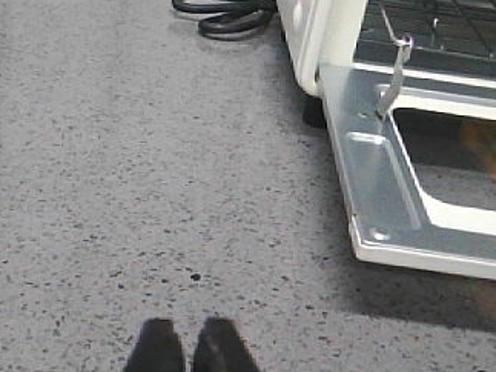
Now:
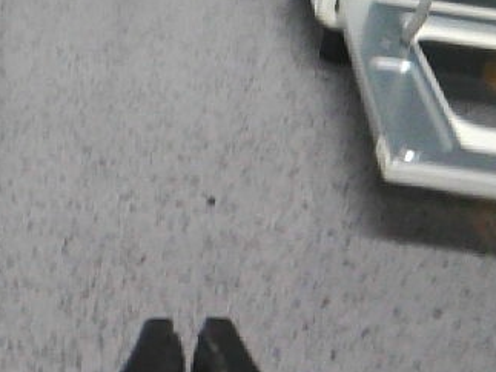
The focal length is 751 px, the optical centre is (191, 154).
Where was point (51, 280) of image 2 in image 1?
[43, 364]
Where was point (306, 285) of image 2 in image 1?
[284, 362]
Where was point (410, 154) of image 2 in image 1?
[381, 235]
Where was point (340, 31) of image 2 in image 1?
[320, 99]
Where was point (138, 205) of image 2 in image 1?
[127, 282]
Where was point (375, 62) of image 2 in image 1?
[350, 136]
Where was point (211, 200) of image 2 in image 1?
[195, 275]
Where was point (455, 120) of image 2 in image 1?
[425, 197]
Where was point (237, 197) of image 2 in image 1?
[220, 271]
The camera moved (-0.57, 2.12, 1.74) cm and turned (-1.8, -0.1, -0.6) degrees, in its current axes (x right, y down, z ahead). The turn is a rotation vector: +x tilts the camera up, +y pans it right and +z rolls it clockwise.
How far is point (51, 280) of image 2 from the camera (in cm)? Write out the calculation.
Same point in image 1: (43, 364)
Lens distortion: small
Without the rotation = (43, 364) rotated by (1.8, 0.1, 0.6) degrees = (44, 337)
Disparity in y = 337 − 280 = 57 px
Pixels from centre = 337 − 154 = 183 px
Depth = (focal length × move down − pixels from centre × move ahead) ÷ disparity = (751 × 2.12 − 183 × 1.74) ÷ 57 = (1592.12 − 318.42) ÷ 57 = 1273.7 ÷ 57 = 22.3 cm
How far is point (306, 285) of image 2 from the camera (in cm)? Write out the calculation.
Same point in image 1: (284, 362)
Lens distortion: small
Without the rotation = (284, 362) rotated by (1.8, 0.1, 0.6) degrees = (283, 338)
Disparity in y = 338 − 285 = 53 px
Pixels from centre = 338 − 154 = 184 px
Depth = (focal length × move down − pixels from centre × move ahead) ÷ disparity = (751 × 2.12 − 184 × 1.74) ÷ 53 = (1592.12 − 320.16) ÷ 53 = 1271.96 ÷ 53 = 24.0 cm
